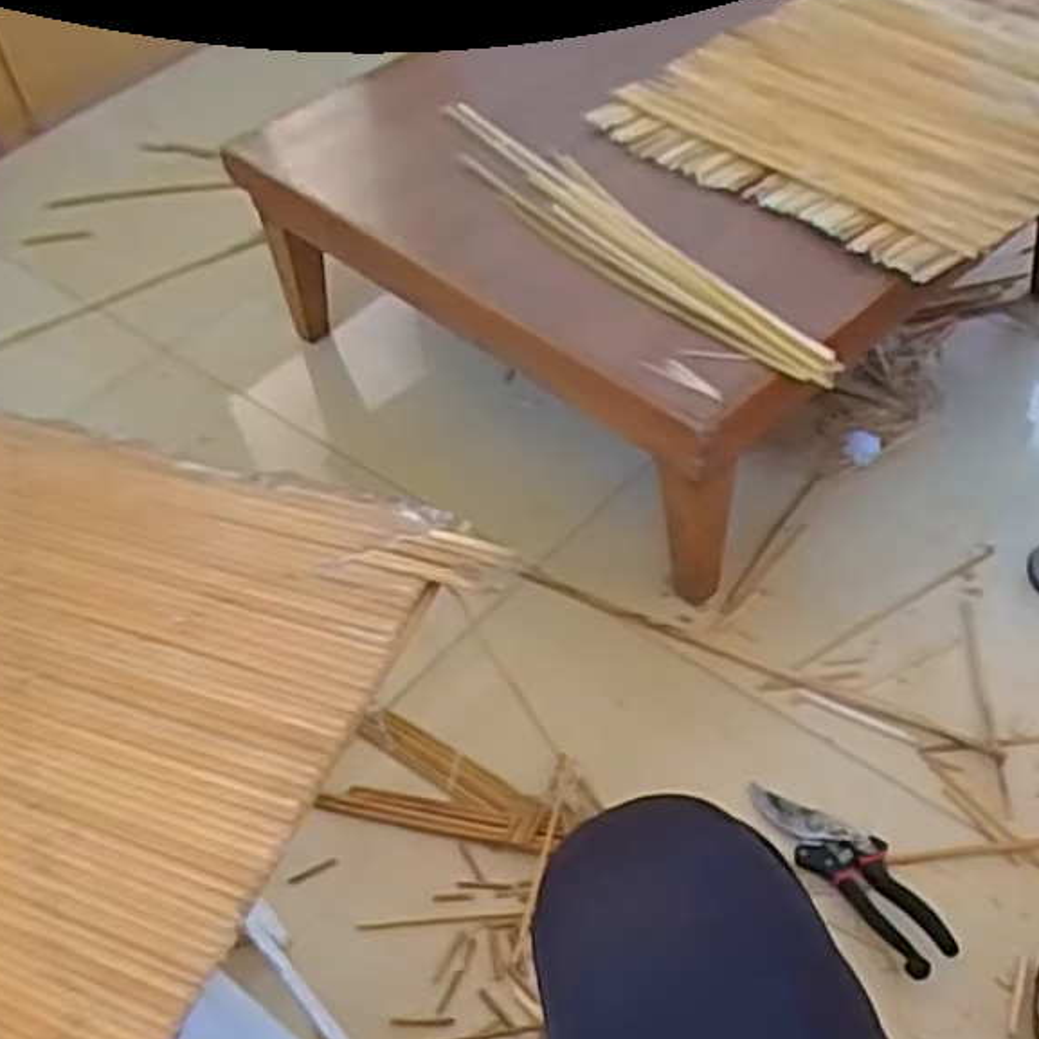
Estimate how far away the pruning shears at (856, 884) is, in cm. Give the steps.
Opposite edges: (749, 786), (931, 965)
True size across the line of sight ≈ 19.6 cm
Size in pixels = √((931 - 749)² + (965 - 786)²) = 255 px
Focal length ≈ 1120 px
Distance = focal length × true size / size in pixels = 1120 × 19.6 / 255 = 86.1 cm
